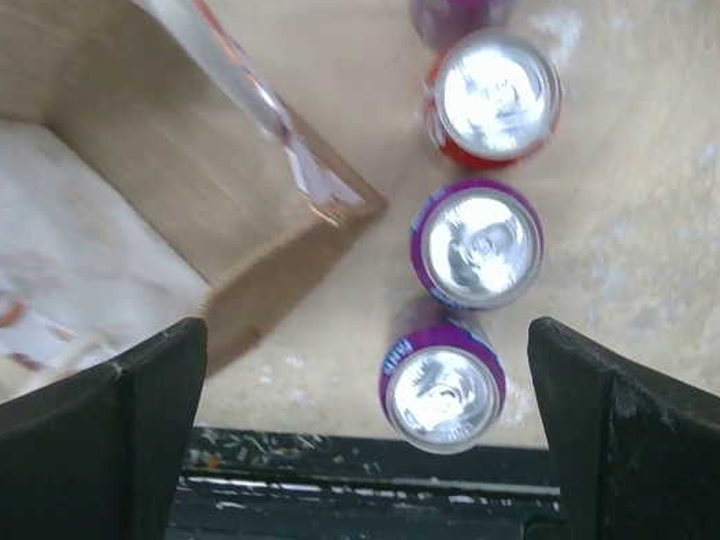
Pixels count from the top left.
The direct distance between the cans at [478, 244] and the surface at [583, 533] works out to 0.154 meters.
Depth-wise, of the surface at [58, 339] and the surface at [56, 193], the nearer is the surface at [58, 339].
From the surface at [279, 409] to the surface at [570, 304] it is 0.216 meters.
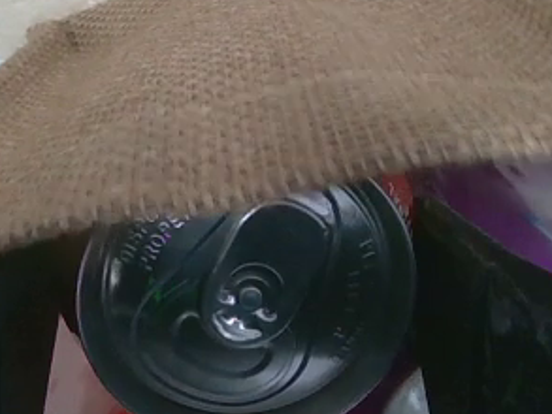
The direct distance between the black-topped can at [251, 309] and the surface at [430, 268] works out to 0.030 meters.
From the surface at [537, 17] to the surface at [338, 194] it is 0.053 meters.
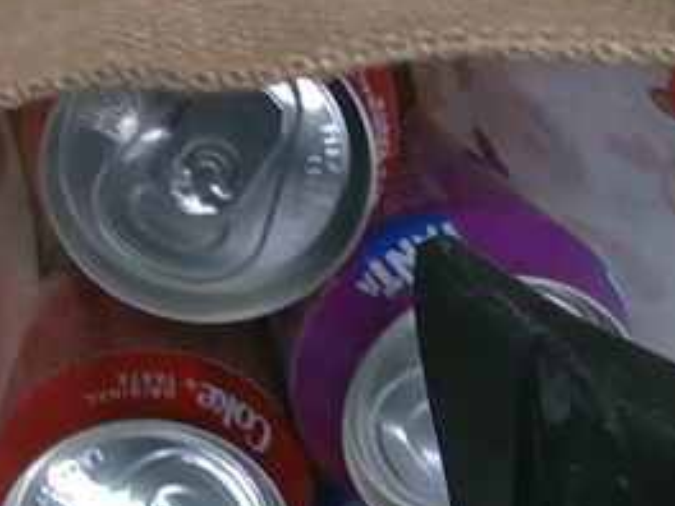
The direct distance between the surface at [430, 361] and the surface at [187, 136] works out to 0.050 meters.
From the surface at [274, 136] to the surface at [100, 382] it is 0.058 meters.
